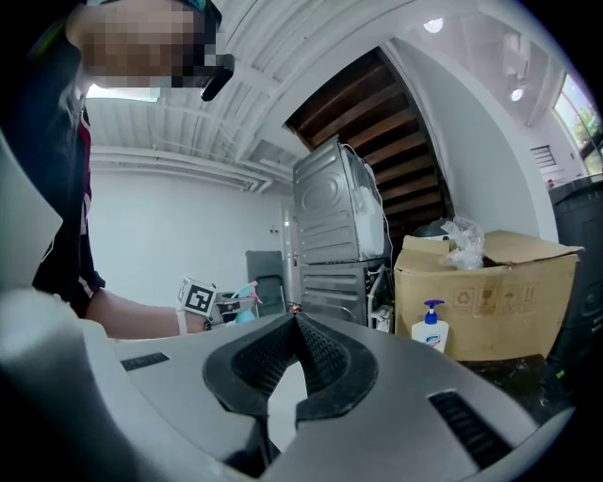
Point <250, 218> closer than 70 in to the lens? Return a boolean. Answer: false
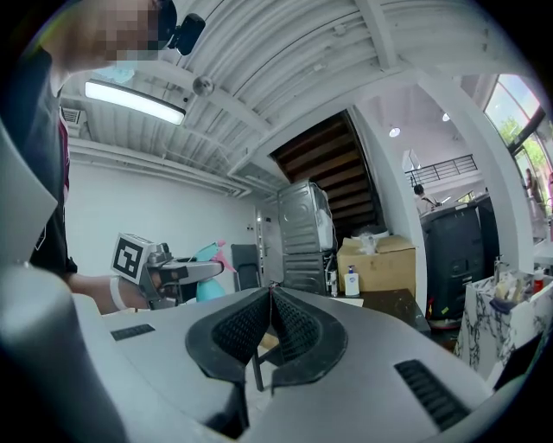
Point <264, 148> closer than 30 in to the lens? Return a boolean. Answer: false
